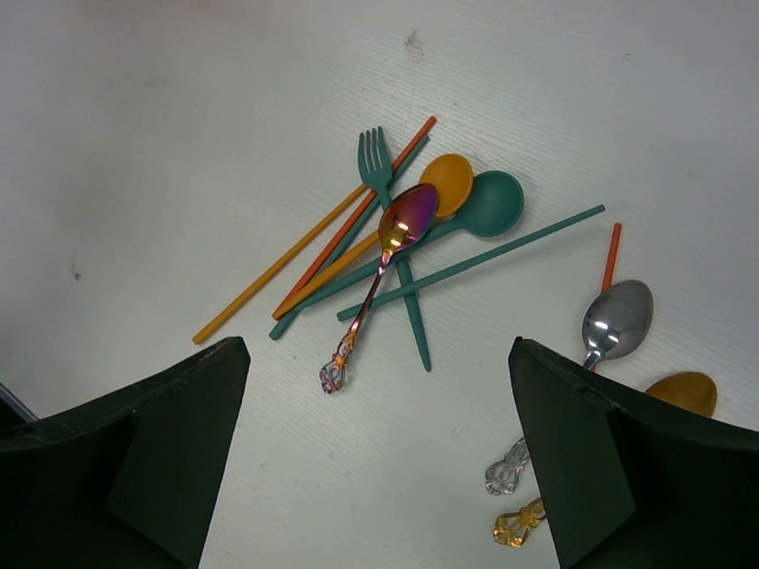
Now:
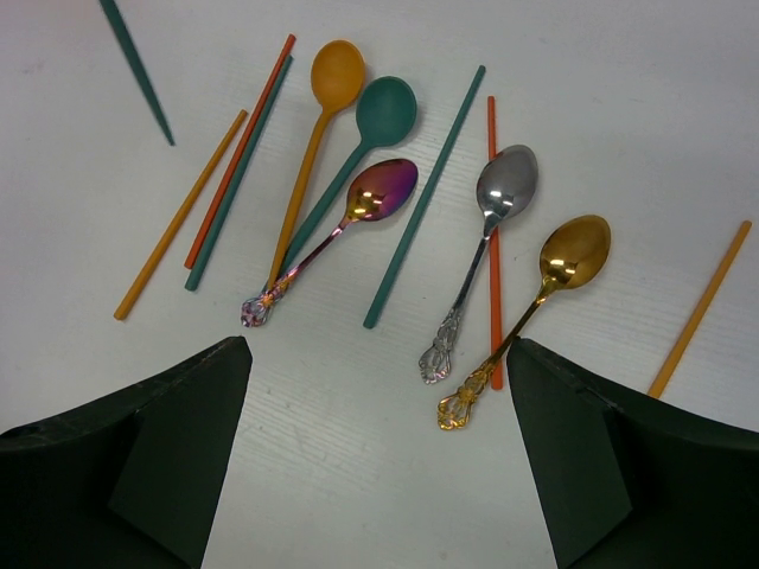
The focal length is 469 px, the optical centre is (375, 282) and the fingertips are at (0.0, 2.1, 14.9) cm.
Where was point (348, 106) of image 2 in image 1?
[453, 212]
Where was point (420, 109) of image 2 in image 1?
[527, 206]
